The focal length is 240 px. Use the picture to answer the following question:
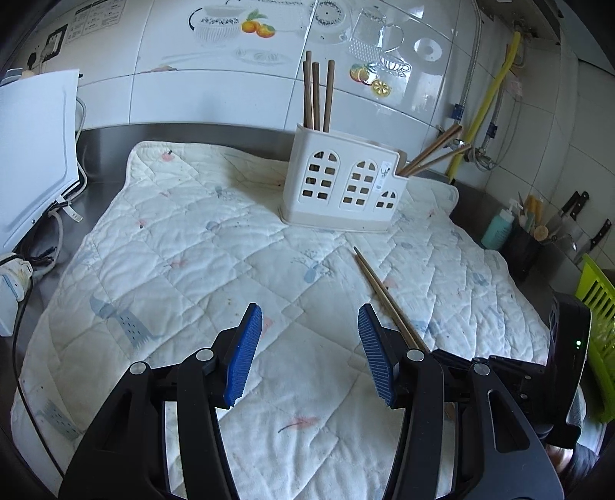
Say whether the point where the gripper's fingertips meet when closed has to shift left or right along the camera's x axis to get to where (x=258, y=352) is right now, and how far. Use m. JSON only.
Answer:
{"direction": "left", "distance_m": 0.041}

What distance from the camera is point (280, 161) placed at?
40.7 centimetres

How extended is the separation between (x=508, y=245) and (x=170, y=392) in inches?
28.30

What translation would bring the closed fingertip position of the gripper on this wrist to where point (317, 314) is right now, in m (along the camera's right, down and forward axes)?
(0.008, 0.028, 0.092)

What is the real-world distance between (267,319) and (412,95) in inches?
20.86

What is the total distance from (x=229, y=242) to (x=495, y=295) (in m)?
0.44

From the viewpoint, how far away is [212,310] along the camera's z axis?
7.62 inches

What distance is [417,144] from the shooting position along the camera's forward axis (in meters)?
0.49

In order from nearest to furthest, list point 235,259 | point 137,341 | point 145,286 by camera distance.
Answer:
point 137,341 < point 145,286 < point 235,259

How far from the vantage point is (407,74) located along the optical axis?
1.248 ft

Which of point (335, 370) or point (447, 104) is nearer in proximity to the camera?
point (335, 370)

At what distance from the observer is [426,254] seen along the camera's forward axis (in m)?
0.38

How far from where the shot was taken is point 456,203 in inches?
22.74

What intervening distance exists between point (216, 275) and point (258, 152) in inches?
11.08

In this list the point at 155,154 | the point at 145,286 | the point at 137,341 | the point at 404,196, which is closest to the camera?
the point at 137,341

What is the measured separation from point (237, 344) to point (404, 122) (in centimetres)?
54.8

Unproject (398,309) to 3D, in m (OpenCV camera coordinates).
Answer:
(0.101, 0.068, 0.250)

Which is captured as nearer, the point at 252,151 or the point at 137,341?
the point at 137,341

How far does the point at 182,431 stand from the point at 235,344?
4.3 cm

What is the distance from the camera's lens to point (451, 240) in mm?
465

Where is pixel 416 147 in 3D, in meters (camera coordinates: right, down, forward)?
(0.257, -0.245, 0.495)

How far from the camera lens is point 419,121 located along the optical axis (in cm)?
45.6

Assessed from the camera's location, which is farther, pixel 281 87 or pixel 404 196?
pixel 404 196

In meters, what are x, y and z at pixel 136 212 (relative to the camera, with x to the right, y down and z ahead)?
(-0.258, -0.054, 0.281)

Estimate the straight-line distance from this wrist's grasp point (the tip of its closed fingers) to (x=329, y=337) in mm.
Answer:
87

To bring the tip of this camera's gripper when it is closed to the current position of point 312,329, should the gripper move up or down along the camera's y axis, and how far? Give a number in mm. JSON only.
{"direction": "down", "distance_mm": 38}

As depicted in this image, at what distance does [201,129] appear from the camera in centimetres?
36.6
